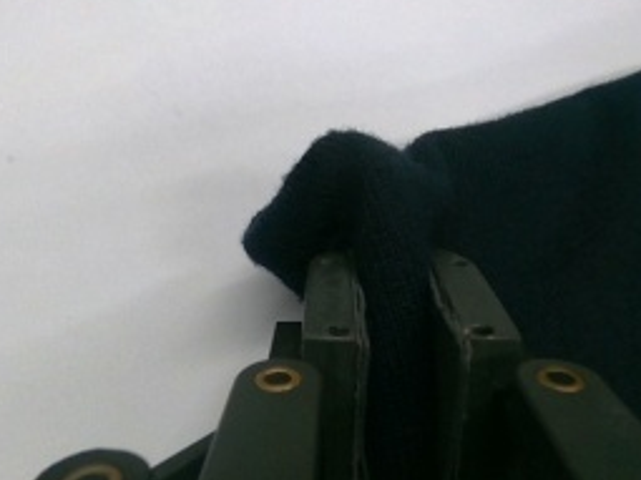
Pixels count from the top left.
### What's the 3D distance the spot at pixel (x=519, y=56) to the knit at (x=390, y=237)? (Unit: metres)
0.132 m

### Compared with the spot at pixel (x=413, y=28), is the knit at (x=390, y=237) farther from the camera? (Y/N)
N

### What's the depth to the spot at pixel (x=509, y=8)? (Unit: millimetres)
The spot at pixel (x=509, y=8) sits about 208 mm away.

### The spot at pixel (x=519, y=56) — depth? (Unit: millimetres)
It's roughly 192 mm from the lens.

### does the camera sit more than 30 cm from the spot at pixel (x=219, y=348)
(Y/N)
N

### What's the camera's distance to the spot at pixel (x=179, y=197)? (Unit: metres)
Its depth is about 0.140 m.

